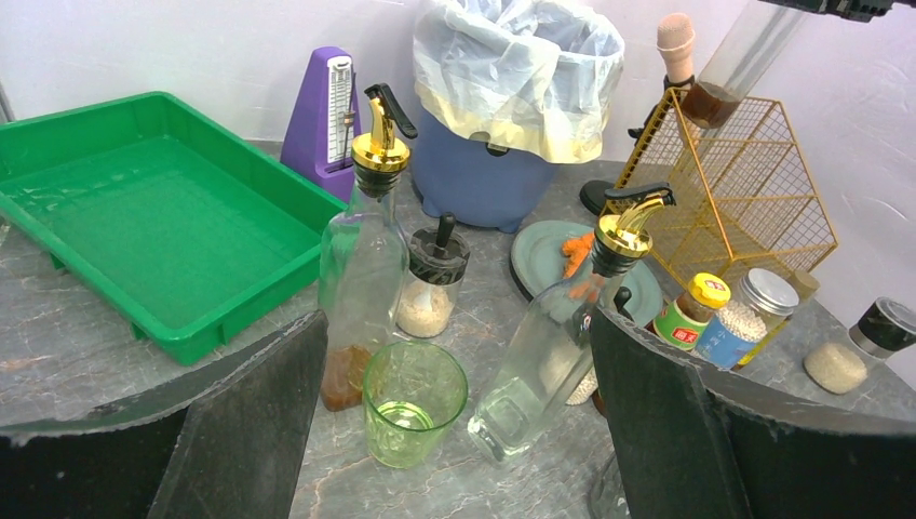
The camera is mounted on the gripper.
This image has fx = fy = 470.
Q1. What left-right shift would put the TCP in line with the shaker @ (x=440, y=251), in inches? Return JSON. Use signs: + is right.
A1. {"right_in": -0.8}

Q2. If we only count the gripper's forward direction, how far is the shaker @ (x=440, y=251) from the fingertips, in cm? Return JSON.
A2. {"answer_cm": 21.9}

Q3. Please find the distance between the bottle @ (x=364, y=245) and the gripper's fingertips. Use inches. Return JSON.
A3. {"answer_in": 7.0}

